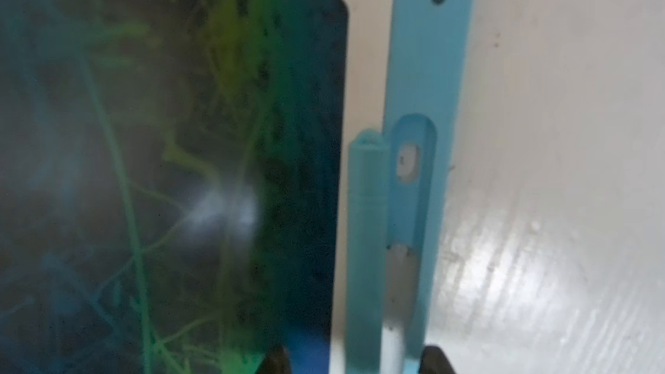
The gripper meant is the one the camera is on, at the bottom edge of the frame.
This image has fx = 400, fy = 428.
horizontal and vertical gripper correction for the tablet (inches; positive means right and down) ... -2.3, -2.3
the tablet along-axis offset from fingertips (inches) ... 0.7
